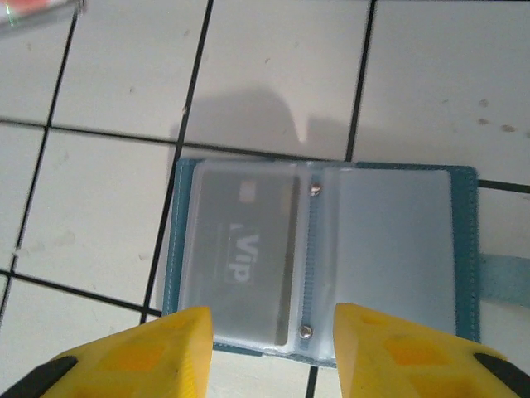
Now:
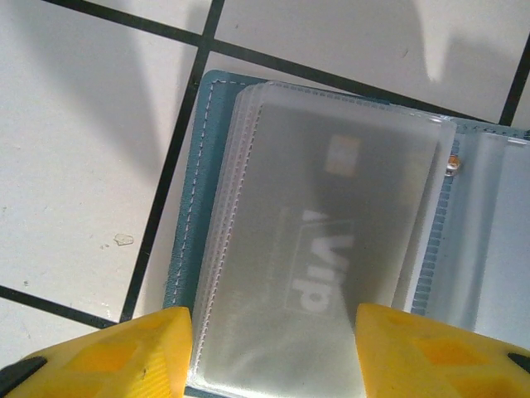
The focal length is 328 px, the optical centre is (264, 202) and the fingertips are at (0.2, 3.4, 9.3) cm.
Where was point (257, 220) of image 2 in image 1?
[206, 233]
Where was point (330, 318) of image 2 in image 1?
[252, 283]
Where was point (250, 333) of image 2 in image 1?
[208, 298]
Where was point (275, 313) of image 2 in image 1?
[220, 284]
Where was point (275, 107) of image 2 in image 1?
[211, 172]
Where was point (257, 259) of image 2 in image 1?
[208, 255]
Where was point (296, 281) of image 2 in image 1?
[230, 265]
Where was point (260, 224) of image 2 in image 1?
[208, 235]
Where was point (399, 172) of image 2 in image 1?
[279, 197]
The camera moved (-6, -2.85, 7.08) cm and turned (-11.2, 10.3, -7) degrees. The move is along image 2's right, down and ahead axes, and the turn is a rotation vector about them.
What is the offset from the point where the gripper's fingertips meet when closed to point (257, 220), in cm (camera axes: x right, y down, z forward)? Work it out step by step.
Match in image 1: (206, 233)
Lens distortion: small
Corrected for the turn = (206, 233) rotated by (11.2, -10.3, 7) degrees = (143, 157)
Shift in x = 143 - 257 = -114 px
Pixels from centre = 143 - 264 = -121 px
Depth = (focal length · move right - pixels from centre · move ahead) / shift = (328 · (-6) - (-121) · 7.08) / (-114) = (-1968 - (-856.68)) / (-114) = -1111.32 / (-114) = 9.7 cm
Right of the camera = (x - centre x) · depth / focal length = (257 - 264) · 9.7 / 328 = -0.2 cm
Down from the camera = (y - centre y) · depth / focal length = (220 - 202) · 9.7 / 328 = 0.5 cm
From the fingertips = (right, down, depth) - fingertips = (-0.2, 0.5, 9.7) - (0.2, 3.4, 9.3) = (-0.4, -2.9, 0.4) cm
Would closing now pinch that exact spot? no
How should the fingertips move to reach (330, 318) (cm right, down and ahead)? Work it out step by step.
Match in image 1: (252, 283)
Lens distortion: small
Corrected for the turn = (252, 283) rotated by (11.2, -10.3, 7) degrees = (187, 213)
Shift in x = 187 - 330 = -143 px
Pixels from centre = 187 - 264 = -77 px
Depth = (focal length · move right - pixels from centre · move ahead) / shift = (328 · (-6) - (-77) · 7.08) / (-143) = (-1968 - (-545.16)) / (-143) = -1422.84 / (-143) = 9.9 cm
Right of the camera = (x - centre x) · depth / focal length = (330 - 264) · 9.9 / 328 = 2.0 cm
Down from the camera = (y - centre y) · depth / focal length = (318 - 202) · 9.9 / 328 = 3.5 cm
From the fingertips = (right, down, depth) - fingertips = (2.0, 3.5, 9.9) - (0.2, 3.4, 9.3) = (1.8, 0.1, 0.6) cm
Would closing now pinch that exact spot? maybe
